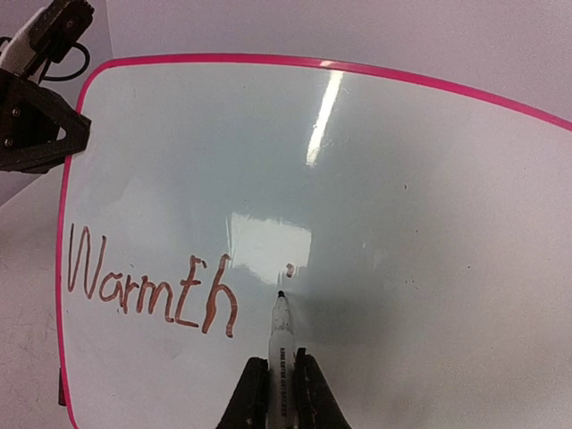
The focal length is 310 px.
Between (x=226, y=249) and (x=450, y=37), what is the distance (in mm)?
499

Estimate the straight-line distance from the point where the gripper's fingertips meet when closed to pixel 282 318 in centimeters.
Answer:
3.7

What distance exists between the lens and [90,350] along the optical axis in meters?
0.171

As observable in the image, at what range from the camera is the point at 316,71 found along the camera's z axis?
0.143m

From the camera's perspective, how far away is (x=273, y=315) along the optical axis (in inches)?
5.76

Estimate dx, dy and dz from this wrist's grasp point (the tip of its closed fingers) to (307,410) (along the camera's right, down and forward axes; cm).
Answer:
(0.4, -0.6, -3.1)

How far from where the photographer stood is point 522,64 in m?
0.359

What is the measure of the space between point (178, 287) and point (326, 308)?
0.262 feet

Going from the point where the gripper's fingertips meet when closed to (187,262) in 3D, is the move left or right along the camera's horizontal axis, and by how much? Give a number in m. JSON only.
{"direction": "left", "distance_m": 0.051}

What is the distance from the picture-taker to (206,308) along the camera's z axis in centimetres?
15.7

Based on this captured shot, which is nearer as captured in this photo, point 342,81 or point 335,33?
point 342,81

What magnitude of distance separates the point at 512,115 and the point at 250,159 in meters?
0.144

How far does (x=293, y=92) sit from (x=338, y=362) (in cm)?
14.0

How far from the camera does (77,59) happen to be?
0.599 meters

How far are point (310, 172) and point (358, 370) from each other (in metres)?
0.105

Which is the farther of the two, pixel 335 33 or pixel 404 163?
pixel 335 33

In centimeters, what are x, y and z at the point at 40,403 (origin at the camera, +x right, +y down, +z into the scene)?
(-25.4, 19.9, 21.8)

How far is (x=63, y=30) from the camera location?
169 millimetres

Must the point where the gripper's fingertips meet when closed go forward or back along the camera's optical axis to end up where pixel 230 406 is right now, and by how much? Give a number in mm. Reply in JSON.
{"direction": "back", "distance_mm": 29}

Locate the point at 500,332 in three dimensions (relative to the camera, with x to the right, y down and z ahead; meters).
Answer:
(0.121, 0.064, 0.132)

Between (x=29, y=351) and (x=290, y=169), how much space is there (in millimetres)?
374

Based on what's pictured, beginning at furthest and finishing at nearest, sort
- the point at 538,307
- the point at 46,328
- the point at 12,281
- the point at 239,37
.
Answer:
the point at 239,37 > the point at 12,281 > the point at 46,328 > the point at 538,307

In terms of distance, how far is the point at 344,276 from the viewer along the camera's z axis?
0.477 feet

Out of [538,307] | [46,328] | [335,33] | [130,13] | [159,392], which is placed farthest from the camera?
[130,13]

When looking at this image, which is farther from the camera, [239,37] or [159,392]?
[239,37]

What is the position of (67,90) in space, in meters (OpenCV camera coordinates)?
(-0.535, -0.318, 0.609)

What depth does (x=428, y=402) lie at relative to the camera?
13.8 centimetres
